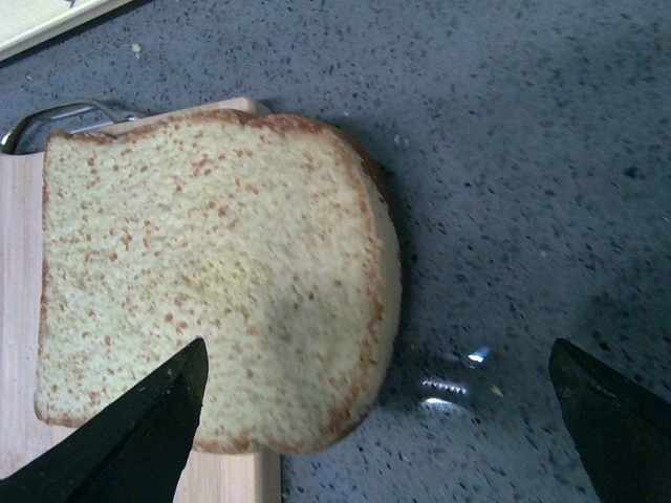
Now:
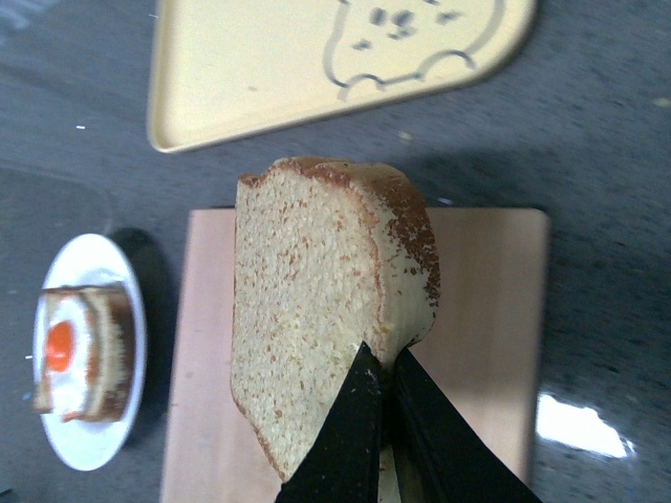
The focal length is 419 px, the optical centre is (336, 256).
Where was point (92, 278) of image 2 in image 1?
out of view
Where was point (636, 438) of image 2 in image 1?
hidden
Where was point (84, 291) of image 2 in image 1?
out of view
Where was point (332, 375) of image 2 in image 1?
moved
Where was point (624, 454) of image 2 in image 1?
hidden
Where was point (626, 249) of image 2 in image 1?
hidden
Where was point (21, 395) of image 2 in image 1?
out of view
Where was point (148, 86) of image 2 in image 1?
out of view
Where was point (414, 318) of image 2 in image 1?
moved
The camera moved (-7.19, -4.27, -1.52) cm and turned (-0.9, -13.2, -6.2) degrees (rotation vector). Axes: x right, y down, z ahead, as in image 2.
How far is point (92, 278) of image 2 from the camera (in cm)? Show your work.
Same point in image 1: out of view, so can't triangulate
Depth by eye ≈ 38.0 cm
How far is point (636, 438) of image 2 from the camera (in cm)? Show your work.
Same point in image 1: hidden, so can't triangulate
Depth by eye ≈ 15.2 cm
